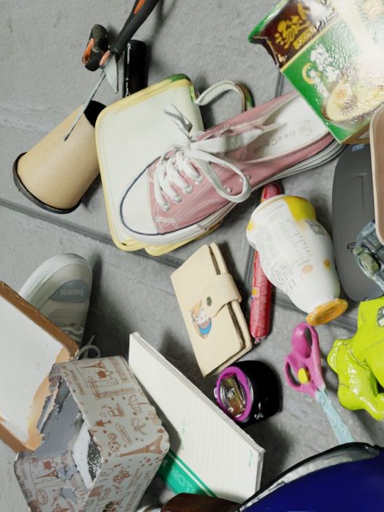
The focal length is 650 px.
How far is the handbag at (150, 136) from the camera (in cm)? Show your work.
Edges: (175, 74), (175, 249)
True size across the line of sight ≈ 17.8 cm
Size in the image = 249 - 74 = 175 px
Depth = focal length * true size / size in the image = 650 * 17.8 / 175 = 66.1 cm
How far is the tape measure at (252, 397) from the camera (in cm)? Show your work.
Edges: (213, 393), (281, 393)
True size across the line of sight ≈ 6.2 cm
Size in the image = 281 - 213 = 68 px
Depth = focal length * true size / size in the image = 650 * 6.2 / 68 = 59.3 cm
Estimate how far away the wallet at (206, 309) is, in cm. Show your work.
Edges: (194, 252), (230, 364)
True size across the line of sight ≈ 11.6 cm
Size in the image = sqrt((230 - 194)^2 + (364 - 252)^2) = 118 px
Depth = focal length * true size / size in the image = 650 * 11.6 / 118 = 63.9 cm
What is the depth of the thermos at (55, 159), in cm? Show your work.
Edges: (14, 181), (105, 106)
True size across the line of sight ≈ 14.2 cm
Size in the image = sqrt((105 - 14)^2 + (181 - 106)^2) = 118 px
Depth = focal length * true size / size in the image = 650 * 14.2 / 118 = 78.2 cm
